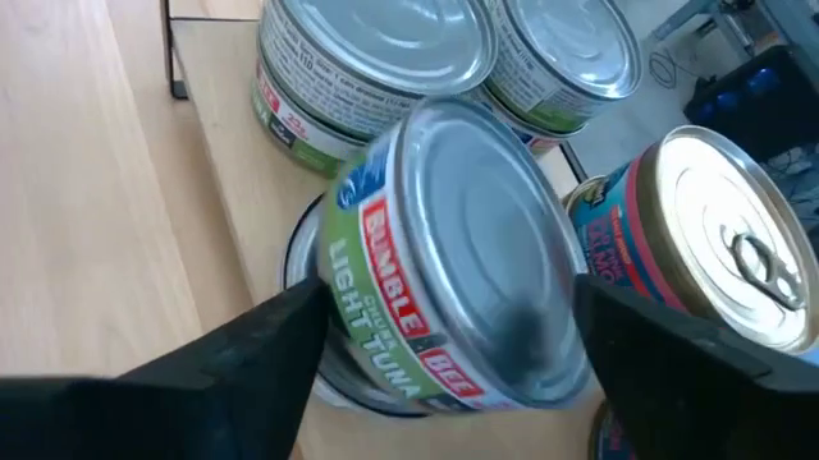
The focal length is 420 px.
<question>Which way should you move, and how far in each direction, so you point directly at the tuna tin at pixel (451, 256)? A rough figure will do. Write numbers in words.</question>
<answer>Left zero centimetres and up two centimetres</answer>
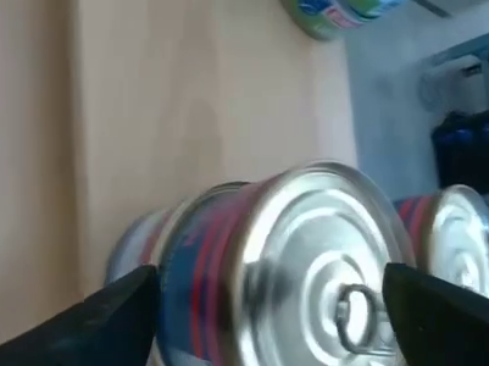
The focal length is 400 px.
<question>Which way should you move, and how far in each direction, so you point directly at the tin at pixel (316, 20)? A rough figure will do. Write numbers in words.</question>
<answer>Right four centimetres and up nine centimetres</answer>
